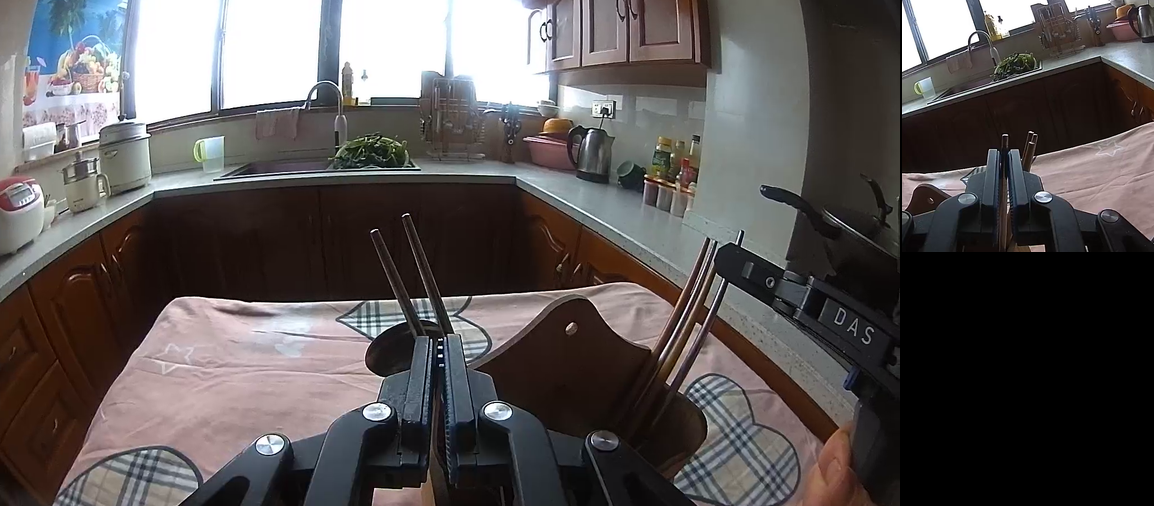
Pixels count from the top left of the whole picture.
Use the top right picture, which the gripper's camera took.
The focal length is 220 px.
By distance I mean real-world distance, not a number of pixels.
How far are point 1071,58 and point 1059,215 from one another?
4.336ft

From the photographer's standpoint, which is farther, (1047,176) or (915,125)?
(915,125)

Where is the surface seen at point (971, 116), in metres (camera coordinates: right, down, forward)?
(-0.346, -0.056, 1.317)

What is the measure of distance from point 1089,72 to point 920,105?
1.184m

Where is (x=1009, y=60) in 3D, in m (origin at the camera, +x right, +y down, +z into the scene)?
(-0.123, -0.451, 1.457)

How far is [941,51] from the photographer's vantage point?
1914 mm

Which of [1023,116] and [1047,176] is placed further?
[1023,116]

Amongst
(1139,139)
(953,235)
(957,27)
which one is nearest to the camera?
(953,235)

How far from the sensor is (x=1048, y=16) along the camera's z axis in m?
1.401

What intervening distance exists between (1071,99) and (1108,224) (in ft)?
3.949

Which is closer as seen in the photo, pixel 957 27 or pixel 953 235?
pixel 953 235

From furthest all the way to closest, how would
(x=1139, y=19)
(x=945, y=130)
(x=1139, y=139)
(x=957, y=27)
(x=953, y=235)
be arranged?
(x=957, y=27) > (x=945, y=130) > (x=1139, y=19) > (x=1139, y=139) > (x=953, y=235)

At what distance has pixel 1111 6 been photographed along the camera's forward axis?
4.992 ft

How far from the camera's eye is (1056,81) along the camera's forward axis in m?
1.202

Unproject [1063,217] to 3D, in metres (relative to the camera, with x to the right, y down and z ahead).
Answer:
(0.013, 0.032, 0.072)

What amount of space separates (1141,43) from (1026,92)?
77.1 cm

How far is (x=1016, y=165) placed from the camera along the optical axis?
0.107 meters

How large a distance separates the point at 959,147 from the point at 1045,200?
142.0cm

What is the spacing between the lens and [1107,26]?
1.423 m

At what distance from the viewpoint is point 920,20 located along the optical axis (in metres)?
1.785

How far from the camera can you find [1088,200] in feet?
1.123

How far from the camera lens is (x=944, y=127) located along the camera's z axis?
1.358 metres

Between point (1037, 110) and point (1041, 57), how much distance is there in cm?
56.5
